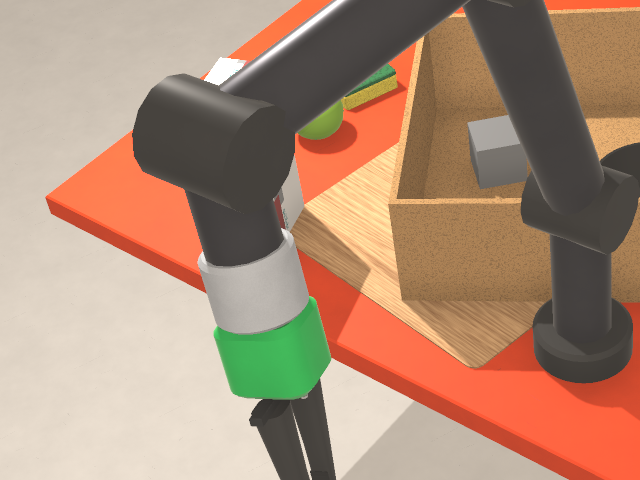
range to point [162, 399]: 2.24 m.
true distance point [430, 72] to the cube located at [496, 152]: 0.14 m.
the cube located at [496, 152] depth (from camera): 1.37 m.
